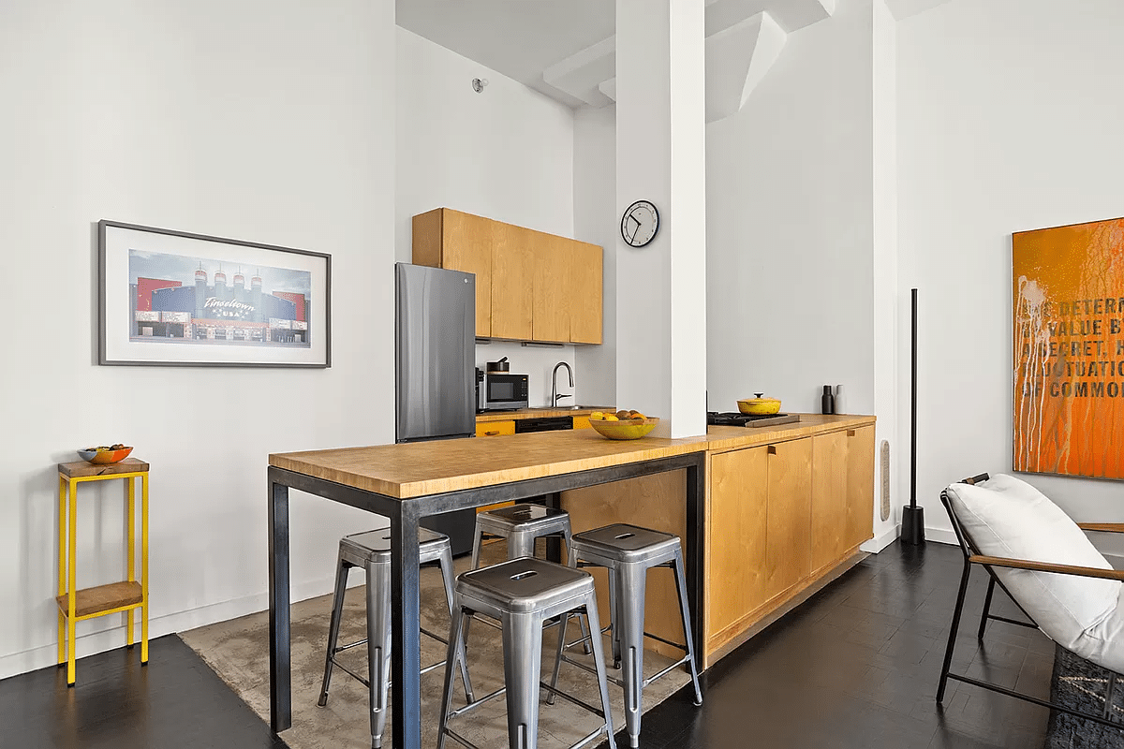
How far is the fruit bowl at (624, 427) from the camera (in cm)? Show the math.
Edge pixels: (589, 422), (659, 421)
Actual size ≈ 28.4 cm
Size in the image = √((659 - 589)² + (422 - 421)²) = 70 px
Focal length ≈ 630 px
Depth = focal length × actual size / size in the image = 630 × 28.4 / 70 = 255.6 cm
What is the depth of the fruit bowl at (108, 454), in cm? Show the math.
Edge pixels: (79, 455), (133, 448)
Actual size ≈ 22.7 cm
Size in the image = √((133 - 79)² + (455 - 448)²) = 54 px
Depth = focal length × actual size / size in the image = 630 × 22.7 / 54 = 264.8 cm
